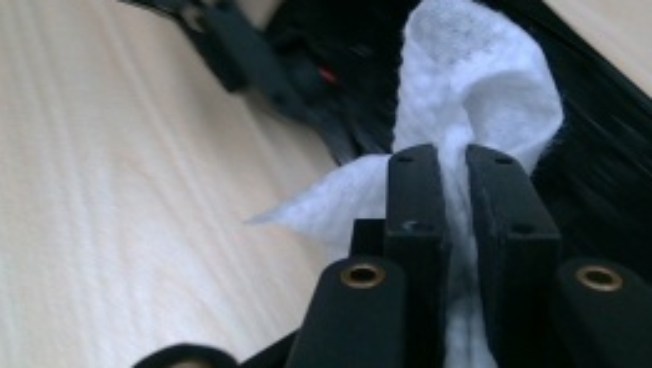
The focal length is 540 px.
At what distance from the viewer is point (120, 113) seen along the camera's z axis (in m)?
0.173

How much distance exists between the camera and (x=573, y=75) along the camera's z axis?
0.104 meters

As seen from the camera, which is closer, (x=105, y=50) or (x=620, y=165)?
(x=620, y=165)

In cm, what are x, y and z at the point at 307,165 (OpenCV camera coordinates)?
(-0.5, -0.6, 15.9)

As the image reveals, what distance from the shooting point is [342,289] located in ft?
0.219

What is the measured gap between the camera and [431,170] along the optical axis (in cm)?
8.5

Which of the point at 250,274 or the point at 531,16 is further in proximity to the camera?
the point at 250,274

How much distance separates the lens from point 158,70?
18.0 cm

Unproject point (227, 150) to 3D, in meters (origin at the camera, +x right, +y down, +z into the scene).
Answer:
(-0.028, -0.010, 0.164)

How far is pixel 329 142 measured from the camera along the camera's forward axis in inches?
5.42

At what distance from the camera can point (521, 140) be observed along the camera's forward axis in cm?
9.3

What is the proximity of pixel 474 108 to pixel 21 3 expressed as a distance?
0.177m

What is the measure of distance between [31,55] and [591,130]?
0.572 feet

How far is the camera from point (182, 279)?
0.482 ft

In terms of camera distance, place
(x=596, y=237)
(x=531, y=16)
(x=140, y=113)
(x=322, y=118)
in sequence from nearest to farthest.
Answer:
(x=596, y=237) < (x=531, y=16) < (x=322, y=118) < (x=140, y=113)

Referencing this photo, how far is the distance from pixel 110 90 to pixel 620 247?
0.153 meters

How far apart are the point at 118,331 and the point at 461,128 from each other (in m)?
0.101
